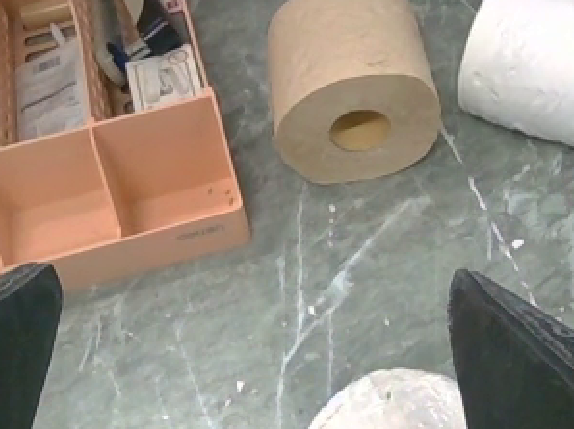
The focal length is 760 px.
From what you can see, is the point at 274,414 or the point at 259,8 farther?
the point at 259,8

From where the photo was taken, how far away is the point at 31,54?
66.0 centimetres

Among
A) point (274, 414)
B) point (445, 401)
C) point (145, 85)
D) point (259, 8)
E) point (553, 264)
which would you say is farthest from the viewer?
point (259, 8)

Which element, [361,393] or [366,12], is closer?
[361,393]

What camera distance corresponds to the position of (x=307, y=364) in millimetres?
472

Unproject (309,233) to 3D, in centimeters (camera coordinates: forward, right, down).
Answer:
(52.8, 1.5, 1.3)

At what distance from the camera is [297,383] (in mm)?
465

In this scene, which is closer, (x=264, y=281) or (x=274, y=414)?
(x=274, y=414)

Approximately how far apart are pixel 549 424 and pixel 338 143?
437 mm

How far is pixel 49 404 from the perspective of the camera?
0.47m

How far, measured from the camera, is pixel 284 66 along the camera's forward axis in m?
0.51

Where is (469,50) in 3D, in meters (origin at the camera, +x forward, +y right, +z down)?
(0.518, 0.126, -0.113)

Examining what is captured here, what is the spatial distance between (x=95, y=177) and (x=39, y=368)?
1.295ft

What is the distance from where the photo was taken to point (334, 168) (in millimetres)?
537

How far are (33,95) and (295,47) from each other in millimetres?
243

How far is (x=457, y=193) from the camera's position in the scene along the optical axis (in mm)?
534

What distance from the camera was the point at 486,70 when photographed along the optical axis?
0.52 meters

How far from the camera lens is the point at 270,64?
53.8 centimetres

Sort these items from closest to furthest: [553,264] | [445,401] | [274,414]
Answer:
[445,401] < [274,414] < [553,264]

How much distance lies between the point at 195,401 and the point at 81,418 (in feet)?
0.23

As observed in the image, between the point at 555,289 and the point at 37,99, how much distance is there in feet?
1.39

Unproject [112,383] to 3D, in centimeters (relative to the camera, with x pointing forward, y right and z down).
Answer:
(47.9, -11.0, 10.7)

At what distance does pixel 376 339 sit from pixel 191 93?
229 mm
